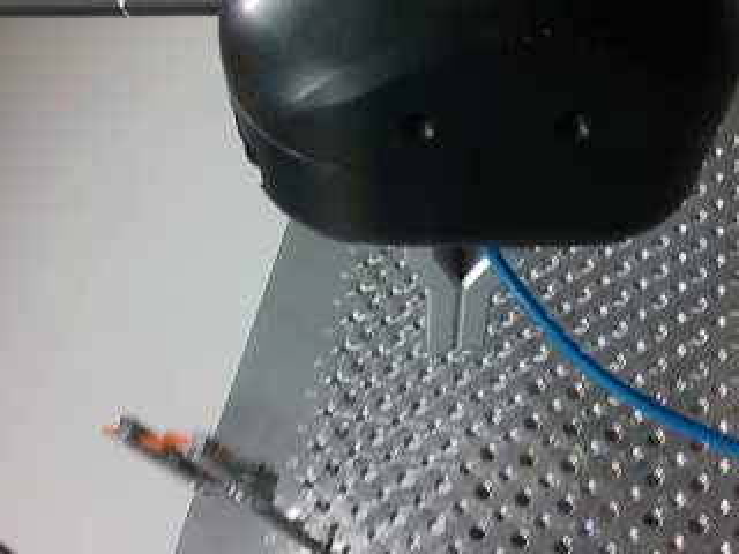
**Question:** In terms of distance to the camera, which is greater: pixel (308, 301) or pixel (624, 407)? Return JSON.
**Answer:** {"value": "pixel (308, 301)"}

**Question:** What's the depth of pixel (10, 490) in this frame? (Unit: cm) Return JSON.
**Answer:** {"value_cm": 42}

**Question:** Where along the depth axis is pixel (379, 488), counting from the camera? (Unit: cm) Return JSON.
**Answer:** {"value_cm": 36}

